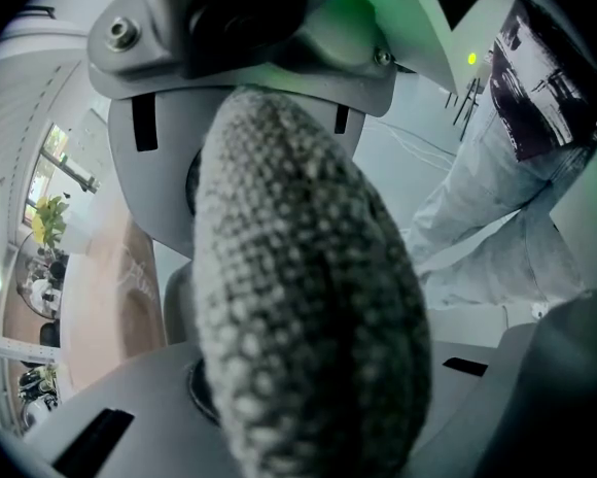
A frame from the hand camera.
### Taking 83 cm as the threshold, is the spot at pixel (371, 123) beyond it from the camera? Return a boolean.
True

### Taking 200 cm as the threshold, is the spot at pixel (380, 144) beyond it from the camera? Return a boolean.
False

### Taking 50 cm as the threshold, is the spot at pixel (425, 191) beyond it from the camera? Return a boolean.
True

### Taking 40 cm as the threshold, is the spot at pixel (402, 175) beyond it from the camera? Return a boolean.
True

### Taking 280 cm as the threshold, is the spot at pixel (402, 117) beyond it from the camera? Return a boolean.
False

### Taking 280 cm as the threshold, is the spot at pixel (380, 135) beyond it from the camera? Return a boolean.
False

